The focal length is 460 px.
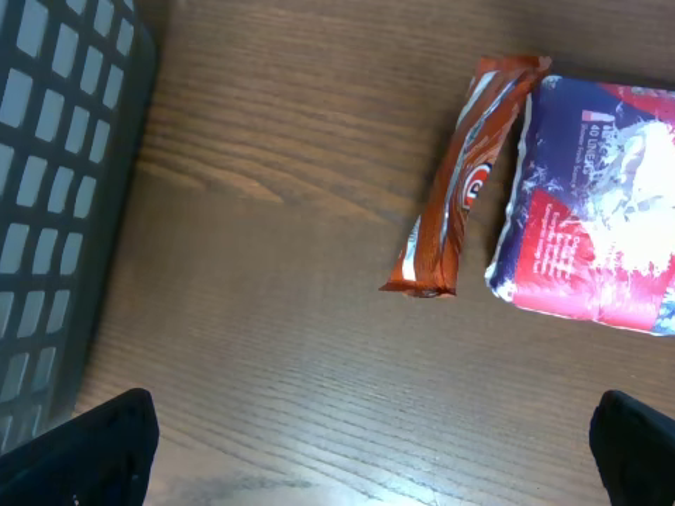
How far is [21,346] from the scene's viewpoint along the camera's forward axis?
27.4 centimetres

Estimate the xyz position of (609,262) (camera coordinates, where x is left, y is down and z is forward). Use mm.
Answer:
(-144, 5, 230)

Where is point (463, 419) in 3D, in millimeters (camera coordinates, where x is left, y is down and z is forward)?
(-83, 110, 294)

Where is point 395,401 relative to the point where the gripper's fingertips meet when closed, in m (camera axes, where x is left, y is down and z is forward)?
(-0.033, 0.065, 0.209)

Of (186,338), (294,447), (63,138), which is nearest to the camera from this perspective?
(63,138)

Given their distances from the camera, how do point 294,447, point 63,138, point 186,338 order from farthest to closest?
point 186,338, point 294,447, point 63,138

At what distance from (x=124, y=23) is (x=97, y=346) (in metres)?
0.226

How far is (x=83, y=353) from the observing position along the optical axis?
34.1 cm

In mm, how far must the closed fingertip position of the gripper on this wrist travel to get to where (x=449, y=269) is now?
181

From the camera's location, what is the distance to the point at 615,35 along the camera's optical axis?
298 mm

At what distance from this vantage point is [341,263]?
32.0cm

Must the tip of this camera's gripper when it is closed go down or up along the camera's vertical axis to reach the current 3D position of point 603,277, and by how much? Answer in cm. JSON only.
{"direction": "up", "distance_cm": 2.1}

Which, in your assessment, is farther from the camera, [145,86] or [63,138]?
[145,86]

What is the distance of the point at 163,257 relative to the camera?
0.347 meters

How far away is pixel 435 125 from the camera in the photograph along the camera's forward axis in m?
0.316

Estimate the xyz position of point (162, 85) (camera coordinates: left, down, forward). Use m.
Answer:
(0.134, -0.129, 0.361)

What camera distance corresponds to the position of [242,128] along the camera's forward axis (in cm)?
34.4

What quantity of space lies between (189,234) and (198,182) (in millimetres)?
39

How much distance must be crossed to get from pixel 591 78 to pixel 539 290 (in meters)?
0.163

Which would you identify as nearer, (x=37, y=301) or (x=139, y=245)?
(x=37, y=301)

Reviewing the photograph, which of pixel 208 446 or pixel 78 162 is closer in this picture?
pixel 78 162

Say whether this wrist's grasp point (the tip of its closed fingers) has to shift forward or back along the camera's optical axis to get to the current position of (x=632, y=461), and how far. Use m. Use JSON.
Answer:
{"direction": "back", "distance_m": 0.017}

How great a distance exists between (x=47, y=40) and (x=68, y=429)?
0.241m

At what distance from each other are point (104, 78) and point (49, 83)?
4.8 cm

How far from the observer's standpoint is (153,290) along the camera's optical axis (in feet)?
1.135

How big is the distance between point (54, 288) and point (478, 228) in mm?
272

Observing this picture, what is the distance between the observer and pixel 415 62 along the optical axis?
32.3 centimetres
